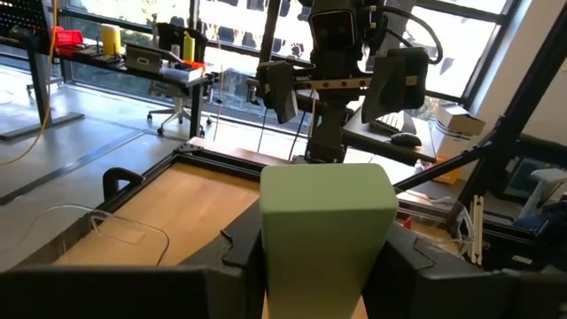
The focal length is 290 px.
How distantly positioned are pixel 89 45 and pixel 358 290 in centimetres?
256.6

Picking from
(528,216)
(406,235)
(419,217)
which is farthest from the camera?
(528,216)

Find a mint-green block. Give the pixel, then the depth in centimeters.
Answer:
(328, 217), 6.4 centimeters

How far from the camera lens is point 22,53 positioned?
3.094 meters

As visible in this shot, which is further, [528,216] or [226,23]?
[226,23]

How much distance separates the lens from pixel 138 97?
3.371 meters

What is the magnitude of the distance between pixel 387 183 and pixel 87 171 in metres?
2.458

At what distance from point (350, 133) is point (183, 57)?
5.449 feet

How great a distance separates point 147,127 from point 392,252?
320.1 centimetres

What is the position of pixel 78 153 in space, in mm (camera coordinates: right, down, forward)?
(-1634, -66, 2231)

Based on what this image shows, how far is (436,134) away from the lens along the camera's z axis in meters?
3.062

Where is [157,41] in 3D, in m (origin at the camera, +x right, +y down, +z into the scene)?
(-1.104, -1.035, 2.436)

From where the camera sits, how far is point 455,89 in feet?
10.085

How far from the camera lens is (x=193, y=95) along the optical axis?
85.12 inches

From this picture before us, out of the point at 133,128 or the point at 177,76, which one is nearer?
the point at 177,76

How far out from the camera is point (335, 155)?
67.9cm

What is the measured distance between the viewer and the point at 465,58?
294.0 centimetres

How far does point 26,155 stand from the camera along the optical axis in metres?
2.068
